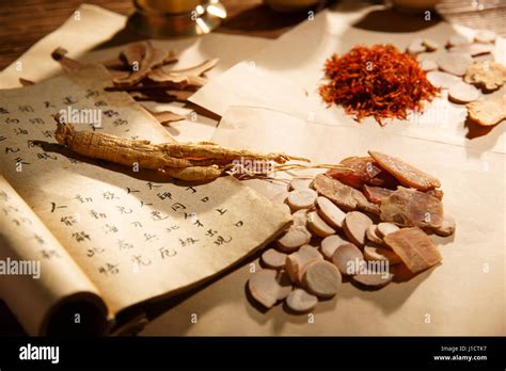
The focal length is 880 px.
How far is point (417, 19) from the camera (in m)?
1.00
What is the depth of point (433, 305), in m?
0.65
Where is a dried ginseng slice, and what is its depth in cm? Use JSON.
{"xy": [406, 172], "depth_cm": 73.0}
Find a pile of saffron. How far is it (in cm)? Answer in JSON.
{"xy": [376, 83], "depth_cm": 85.3}
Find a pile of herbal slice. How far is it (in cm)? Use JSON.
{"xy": [352, 232], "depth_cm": 68.2}
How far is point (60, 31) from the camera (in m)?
0.97
